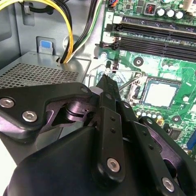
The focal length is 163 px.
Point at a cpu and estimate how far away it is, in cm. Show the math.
Pixel: (161, 93)
Endpoints: (144, 91), (174, 96)
Size in the image = √((174 - 144)² + (96 - 91)²) = 30 px
True size ≈ 3.8 cm
Depth = focal length × true size / size in the image = 163 × 3.8 / 30 = 20.6 cm
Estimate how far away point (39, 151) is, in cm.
6.4
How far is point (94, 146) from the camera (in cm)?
7.7
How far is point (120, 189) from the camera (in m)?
0.06
